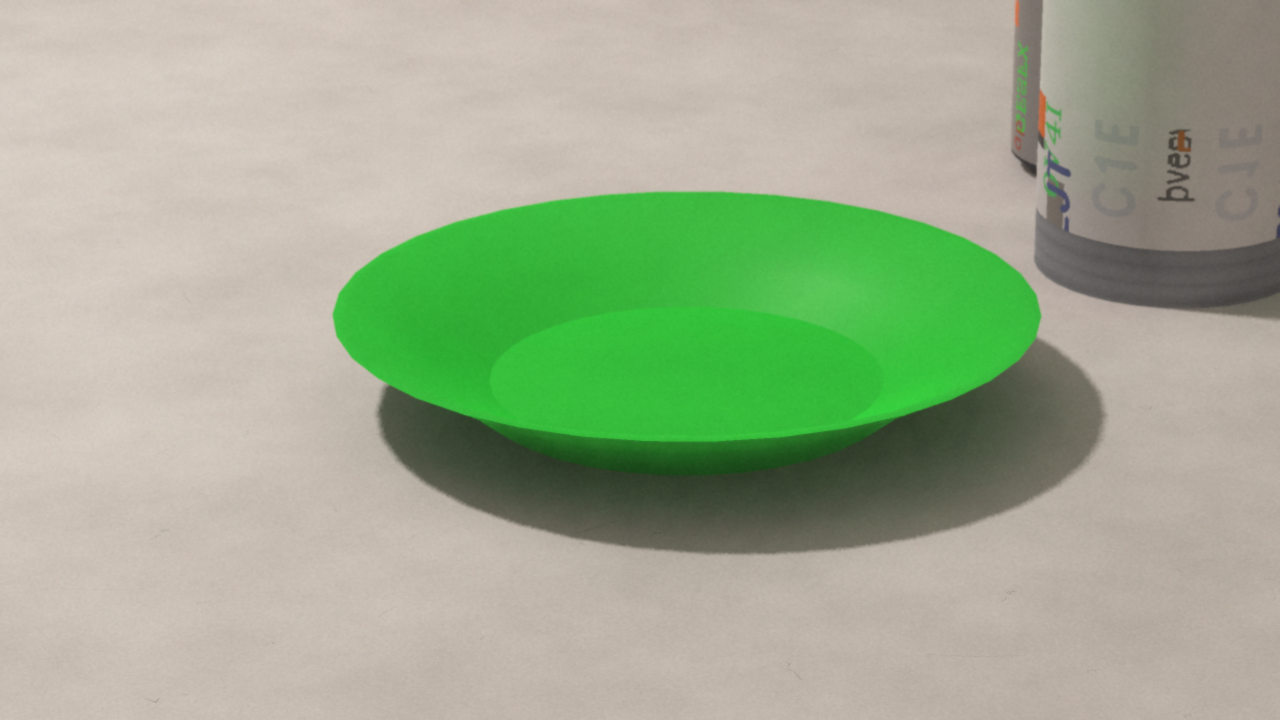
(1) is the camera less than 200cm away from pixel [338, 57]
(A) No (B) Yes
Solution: B
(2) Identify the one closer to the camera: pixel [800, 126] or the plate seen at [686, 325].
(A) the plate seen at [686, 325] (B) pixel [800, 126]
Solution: A
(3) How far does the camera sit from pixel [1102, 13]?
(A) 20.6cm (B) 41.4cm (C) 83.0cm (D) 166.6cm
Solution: C
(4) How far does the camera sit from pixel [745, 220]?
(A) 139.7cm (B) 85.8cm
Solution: B
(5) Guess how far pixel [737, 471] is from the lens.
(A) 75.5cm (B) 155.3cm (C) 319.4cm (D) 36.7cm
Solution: A
